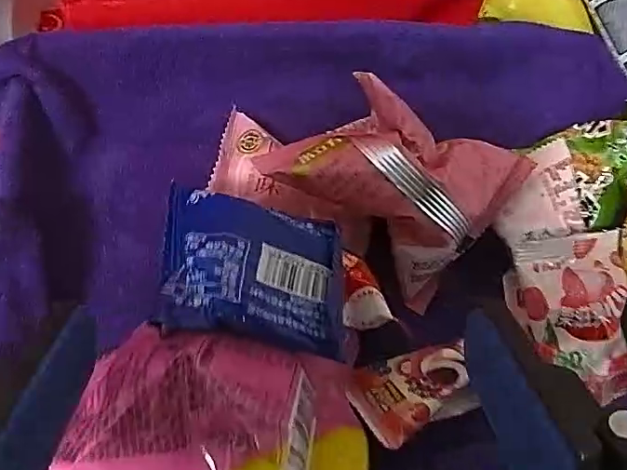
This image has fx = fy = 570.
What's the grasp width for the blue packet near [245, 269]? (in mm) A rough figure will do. Roughly 54 millimeters.
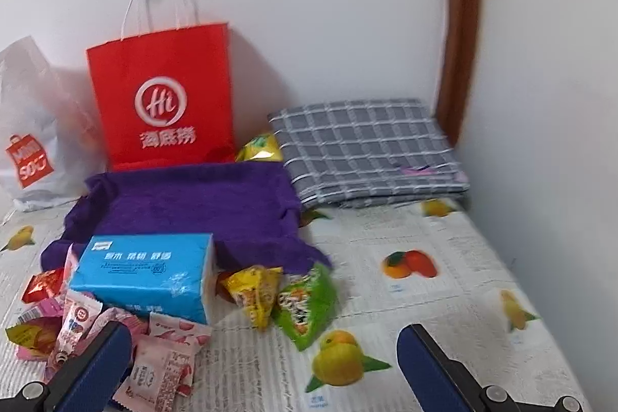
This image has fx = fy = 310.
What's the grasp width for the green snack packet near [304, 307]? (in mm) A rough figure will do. Roughly 69 millimeters.
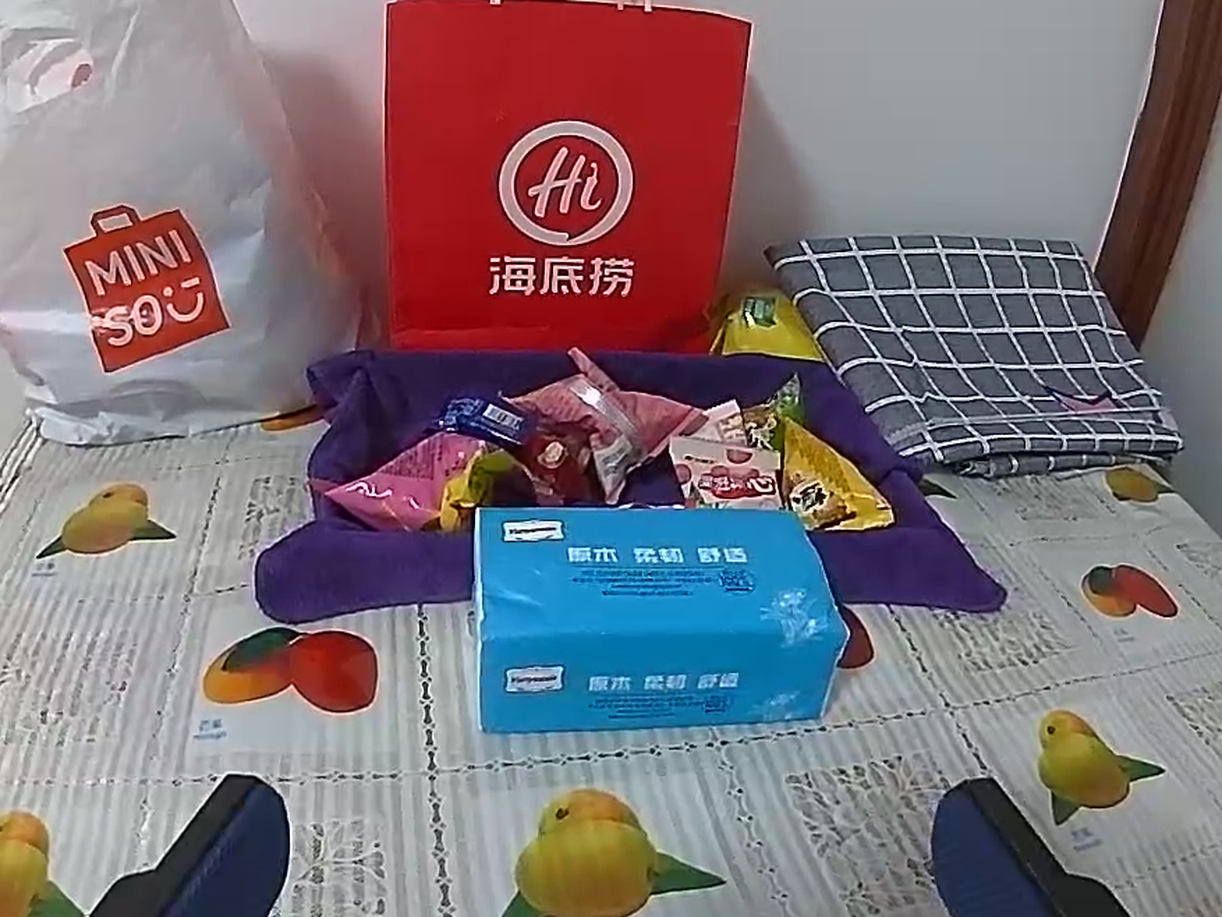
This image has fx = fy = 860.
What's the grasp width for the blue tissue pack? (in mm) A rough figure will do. Roughly 99 millimeters.
